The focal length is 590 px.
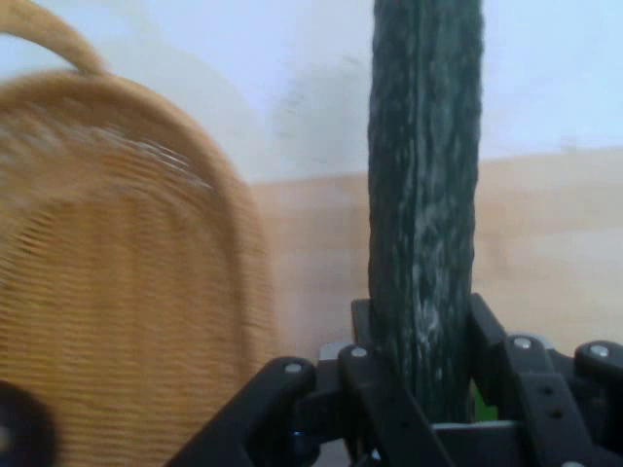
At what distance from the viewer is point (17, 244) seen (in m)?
0.388

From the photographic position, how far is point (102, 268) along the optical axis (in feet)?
1.229

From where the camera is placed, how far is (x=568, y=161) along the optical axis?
34.4 cm

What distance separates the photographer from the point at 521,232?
0.339 m

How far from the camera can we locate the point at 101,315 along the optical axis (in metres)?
0.367

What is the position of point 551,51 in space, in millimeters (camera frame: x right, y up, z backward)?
(146, 111, -362)

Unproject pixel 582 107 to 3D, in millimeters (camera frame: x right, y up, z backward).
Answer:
(159, 74, -350)

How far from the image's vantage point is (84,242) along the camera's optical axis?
38.1 cm

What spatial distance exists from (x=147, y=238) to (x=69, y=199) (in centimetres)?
6.3

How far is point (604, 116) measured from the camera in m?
0.346

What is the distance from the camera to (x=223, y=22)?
0.407 metres

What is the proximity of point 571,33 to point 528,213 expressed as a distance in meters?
0.117

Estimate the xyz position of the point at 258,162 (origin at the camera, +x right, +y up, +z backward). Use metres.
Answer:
(-0.035, 0.045, -0.378)

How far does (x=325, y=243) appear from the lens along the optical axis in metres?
0.356

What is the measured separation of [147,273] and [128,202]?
0.162 feet

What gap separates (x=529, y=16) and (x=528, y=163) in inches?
3.87

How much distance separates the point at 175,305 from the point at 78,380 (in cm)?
7.4

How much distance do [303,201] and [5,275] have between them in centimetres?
20.0
